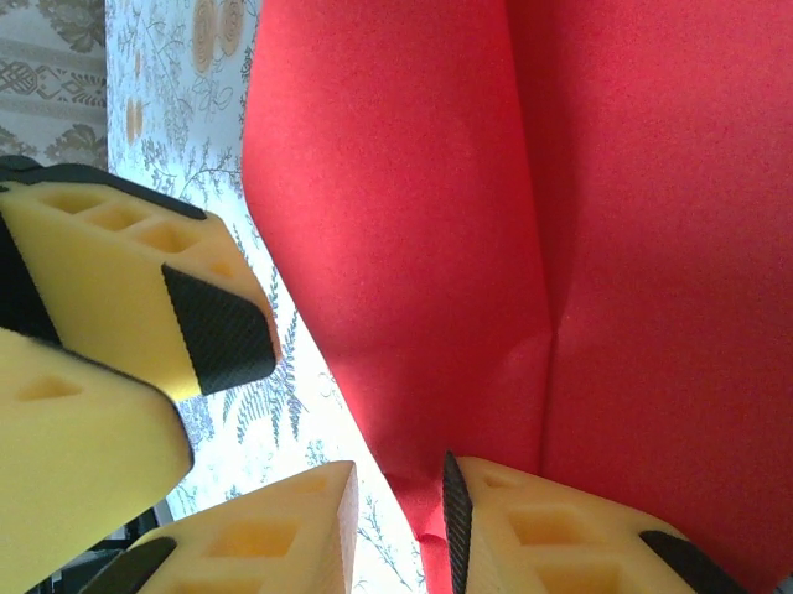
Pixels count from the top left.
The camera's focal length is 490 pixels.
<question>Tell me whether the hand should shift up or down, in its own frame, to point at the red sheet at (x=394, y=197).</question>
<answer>Shift up.</answer>
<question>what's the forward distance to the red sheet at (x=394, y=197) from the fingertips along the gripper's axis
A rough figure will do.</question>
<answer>The red sheet at (x=394, y=197): 0.01 metres.</answer>
